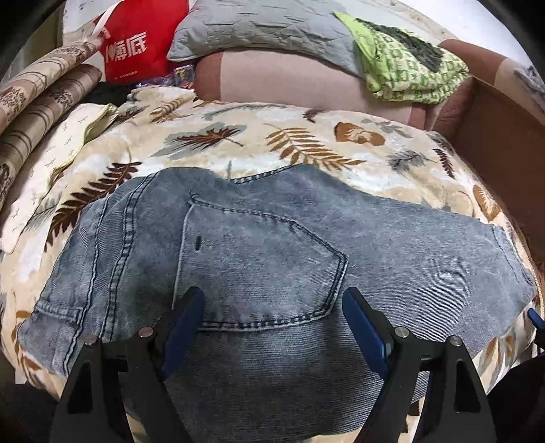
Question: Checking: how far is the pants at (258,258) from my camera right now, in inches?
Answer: I'd say 5.8 in.

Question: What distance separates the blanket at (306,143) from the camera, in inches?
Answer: The depth is 13.0 in.

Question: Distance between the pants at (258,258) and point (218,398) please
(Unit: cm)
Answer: ~9.6 cm

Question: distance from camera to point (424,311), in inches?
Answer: Maybe 5.3 in.

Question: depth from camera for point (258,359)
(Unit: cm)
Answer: Approximately 10.0 cm.

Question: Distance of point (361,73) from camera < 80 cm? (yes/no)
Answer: yes

